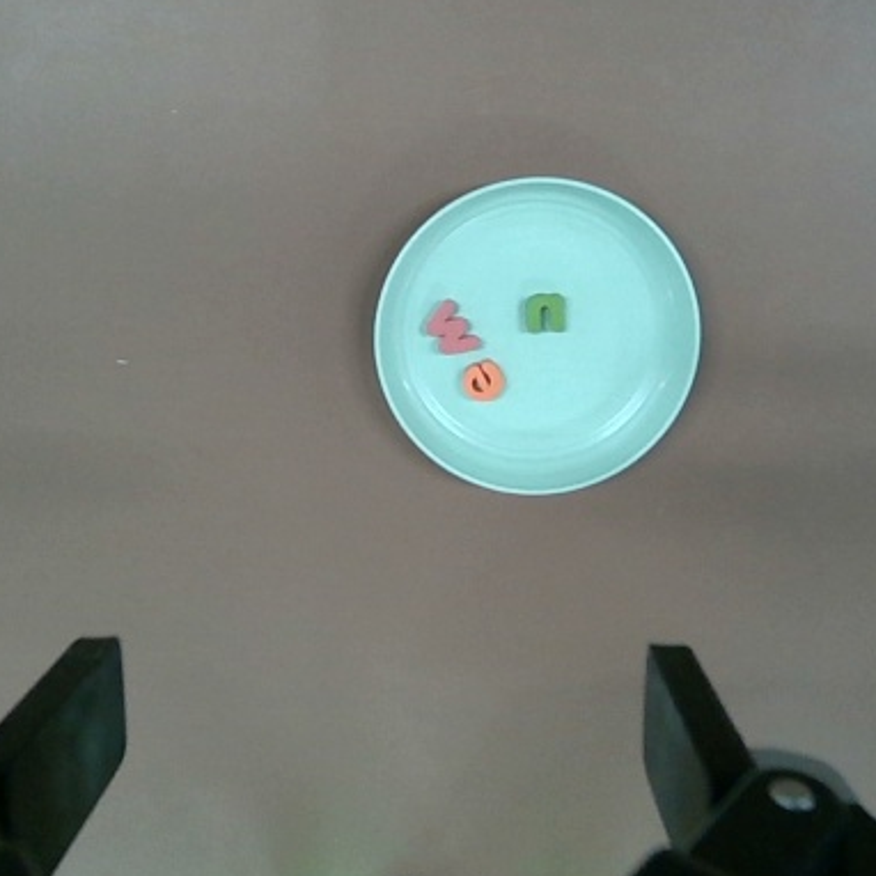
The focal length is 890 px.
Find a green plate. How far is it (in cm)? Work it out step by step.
Pixel: (629, 418)
Edge pixels: (374, 335), (700, 335)
Size in the image = 700 - 374 = 326 px
Physical size ≈ 19.8 cm
Depth = focal length · physical size / size in the image = 890 · 19.8 / 326 = 54.1 cm
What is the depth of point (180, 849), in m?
0.659
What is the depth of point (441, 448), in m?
0.564
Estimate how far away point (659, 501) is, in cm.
59.0
